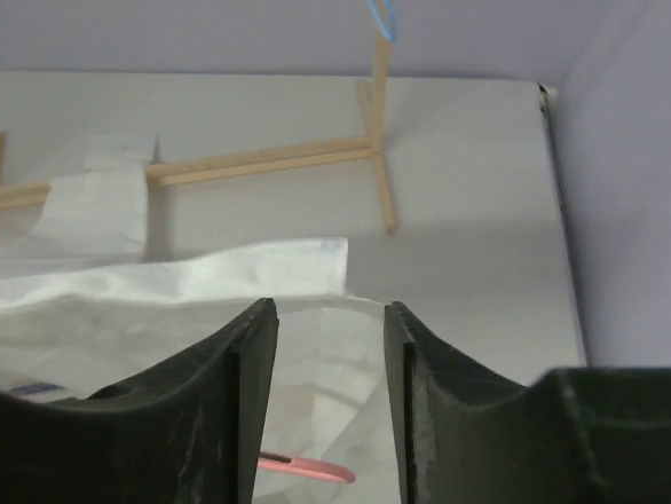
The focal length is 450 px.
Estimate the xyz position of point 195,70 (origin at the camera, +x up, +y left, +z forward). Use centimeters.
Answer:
(31.3, 24.2, 78.0)

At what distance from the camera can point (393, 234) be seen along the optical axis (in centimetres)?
64.0

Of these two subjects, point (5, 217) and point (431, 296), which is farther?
point (5, 217)

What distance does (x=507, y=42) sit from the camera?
0.684 meters

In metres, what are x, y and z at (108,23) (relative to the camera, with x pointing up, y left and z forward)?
(0.354, 0.352, 0.700)

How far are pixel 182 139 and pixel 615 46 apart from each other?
24.85 inches

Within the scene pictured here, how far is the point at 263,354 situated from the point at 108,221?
2.033 feet

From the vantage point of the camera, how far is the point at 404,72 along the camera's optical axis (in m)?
0.759

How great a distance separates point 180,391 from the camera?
7.3 cm

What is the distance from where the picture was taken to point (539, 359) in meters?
0.563

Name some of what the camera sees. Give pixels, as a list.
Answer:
- thin pink wire hanger (305,466)

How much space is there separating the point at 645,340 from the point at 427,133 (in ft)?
1.358

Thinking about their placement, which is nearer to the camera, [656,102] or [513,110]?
[656,102]

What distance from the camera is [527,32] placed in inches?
26.07

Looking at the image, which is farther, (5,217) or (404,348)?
(5,217)

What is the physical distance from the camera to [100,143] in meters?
0.723

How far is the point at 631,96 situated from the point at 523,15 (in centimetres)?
20.7

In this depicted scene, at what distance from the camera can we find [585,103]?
64.2cm
